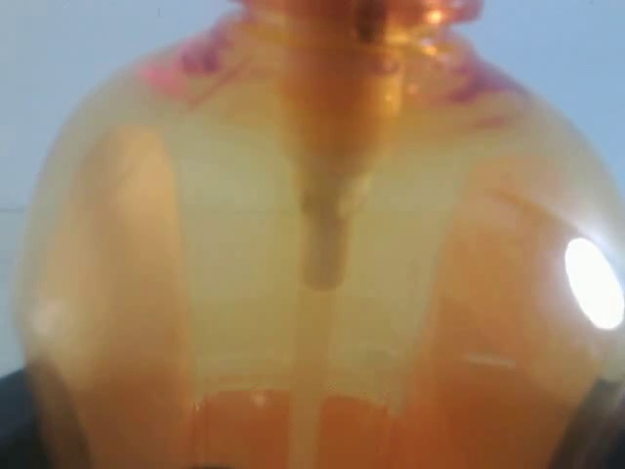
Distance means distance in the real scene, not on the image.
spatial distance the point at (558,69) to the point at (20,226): 19.3 inches.
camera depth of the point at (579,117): 18.5 inches.
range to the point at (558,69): 17.4 inches.
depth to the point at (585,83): 17.9 inches.
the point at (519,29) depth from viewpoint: 16.3 inches.
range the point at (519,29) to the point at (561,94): 3.3 inches.
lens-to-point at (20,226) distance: 16.1 inches.
